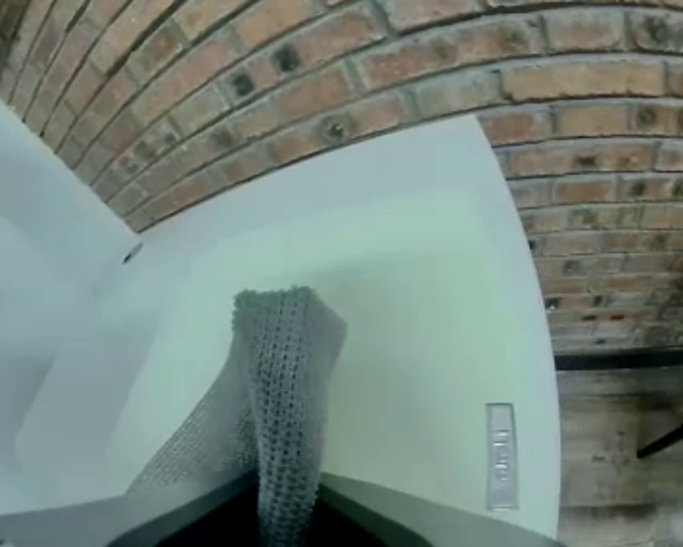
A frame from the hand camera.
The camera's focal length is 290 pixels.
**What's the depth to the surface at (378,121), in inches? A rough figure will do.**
around 17 inches

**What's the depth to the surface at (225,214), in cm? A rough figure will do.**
around 49 centimeters

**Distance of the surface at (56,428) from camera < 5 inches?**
no

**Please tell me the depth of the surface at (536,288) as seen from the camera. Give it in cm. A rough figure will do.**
around 19 centimeters

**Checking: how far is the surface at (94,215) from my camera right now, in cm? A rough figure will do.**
around 59 centimeters

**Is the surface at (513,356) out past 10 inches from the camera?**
no

